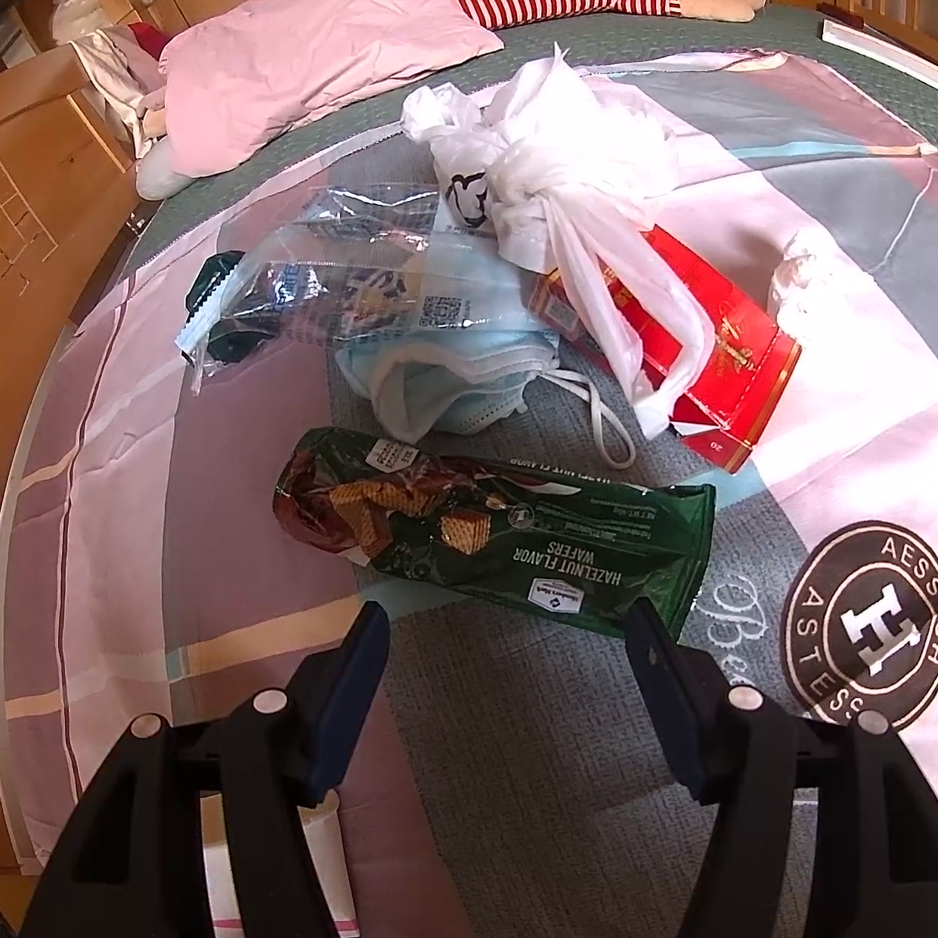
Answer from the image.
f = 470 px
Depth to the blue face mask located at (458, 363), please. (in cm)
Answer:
~15.7 cm
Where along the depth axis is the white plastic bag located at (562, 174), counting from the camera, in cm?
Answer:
~11.3 cm
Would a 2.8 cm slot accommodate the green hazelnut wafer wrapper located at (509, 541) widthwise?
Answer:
no
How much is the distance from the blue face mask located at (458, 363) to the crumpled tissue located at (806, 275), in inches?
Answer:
~5.1 in
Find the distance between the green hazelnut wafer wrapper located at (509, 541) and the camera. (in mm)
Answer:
~135 mm
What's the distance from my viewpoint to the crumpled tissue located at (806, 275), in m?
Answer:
~0.129 m
